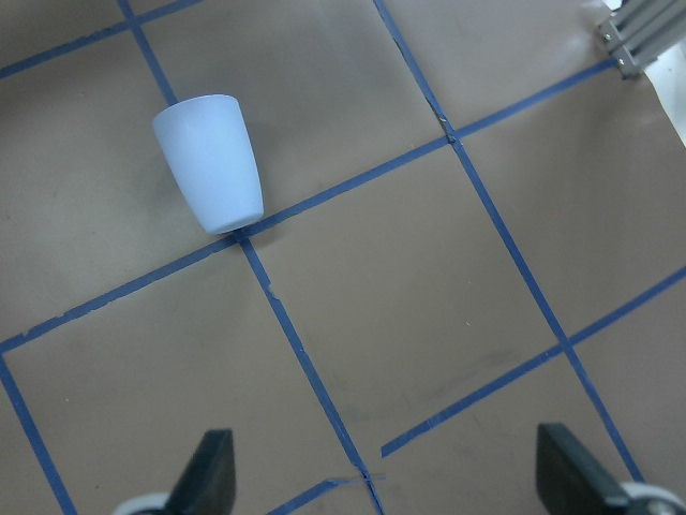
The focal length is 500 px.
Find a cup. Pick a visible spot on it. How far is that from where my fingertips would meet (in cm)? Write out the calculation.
Where the fingertips would meet: at (382, 438), depth ≈ 16.0 cm
Cup: at (200, 133), depth ≈ 41.4 cm
Ahead = object depth − fingertip depth = 41.4 − 16.0 = 25.4 cm
Right of the fingertips ≈ -13.1 cm
Down from the fingertips ≈ -16.2 cm
Distance = √(ahead² + right² + down²) = √(25.4² + (-13.1)² + (-16.2)²) = 32.9 cm
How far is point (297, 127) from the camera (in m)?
0.500
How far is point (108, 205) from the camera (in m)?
0.469
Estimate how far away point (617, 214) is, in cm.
52.7
